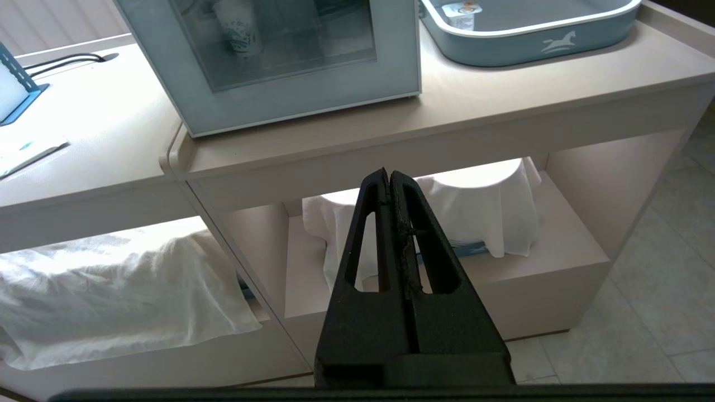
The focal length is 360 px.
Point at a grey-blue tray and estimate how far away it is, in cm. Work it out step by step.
Location: (537, 42)
Edges: (429, 33), (628, 33)
Apparent size = 628 − 429 = 199 px
Physical size ≈ 33.6 cm
Distance from the camera = focal length × physical size ÷ apparent size = 360 × 33.6 ÷ 199 = 60.8 cm
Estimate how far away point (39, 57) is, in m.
1.020
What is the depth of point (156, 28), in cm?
47.3
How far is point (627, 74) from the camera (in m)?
0.546
